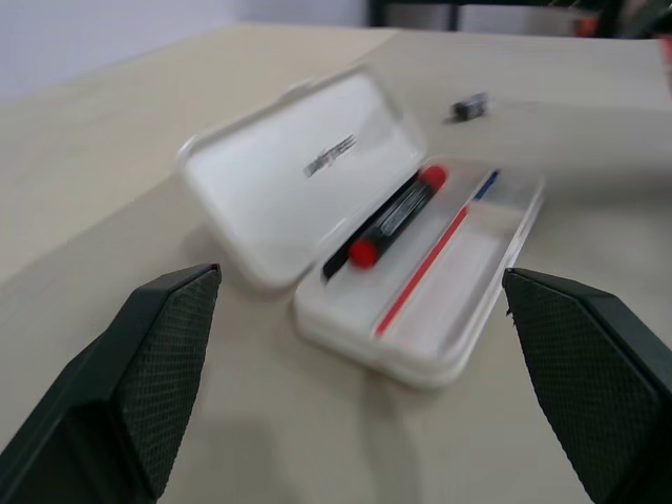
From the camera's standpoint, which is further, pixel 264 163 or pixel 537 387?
pixel 264 163

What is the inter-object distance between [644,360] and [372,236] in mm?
187

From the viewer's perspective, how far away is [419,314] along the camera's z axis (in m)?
0.214

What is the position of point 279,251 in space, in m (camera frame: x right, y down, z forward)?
(-0.029, -0.001, 0.216)

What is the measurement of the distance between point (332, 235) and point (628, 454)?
0.194 metres

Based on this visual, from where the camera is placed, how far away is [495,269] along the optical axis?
0.240m

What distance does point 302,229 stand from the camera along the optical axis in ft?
0.761

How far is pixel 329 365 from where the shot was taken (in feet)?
0.639

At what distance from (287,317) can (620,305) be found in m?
0.170

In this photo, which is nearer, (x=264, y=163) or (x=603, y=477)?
(x=603, y=477)

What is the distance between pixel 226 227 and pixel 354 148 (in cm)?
12.4

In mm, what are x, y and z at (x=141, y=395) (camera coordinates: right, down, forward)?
(-30, 22, 63)

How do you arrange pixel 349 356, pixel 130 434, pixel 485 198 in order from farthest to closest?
pixel 485 198 → pixel 349 356 → pixel 130 434

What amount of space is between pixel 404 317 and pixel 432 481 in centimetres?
8.1

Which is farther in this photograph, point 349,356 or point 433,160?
point 433,160

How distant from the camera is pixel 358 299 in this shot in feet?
0.740

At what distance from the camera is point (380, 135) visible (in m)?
0.310

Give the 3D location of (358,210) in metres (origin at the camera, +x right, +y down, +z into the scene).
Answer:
(0.015, -0.028, 0.269)

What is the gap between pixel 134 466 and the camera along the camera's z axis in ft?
0.204

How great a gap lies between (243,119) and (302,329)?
115 millimetres

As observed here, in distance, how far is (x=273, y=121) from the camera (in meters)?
0.240

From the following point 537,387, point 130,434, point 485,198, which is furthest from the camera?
point 485,198

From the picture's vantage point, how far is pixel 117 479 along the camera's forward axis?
2.44 inches
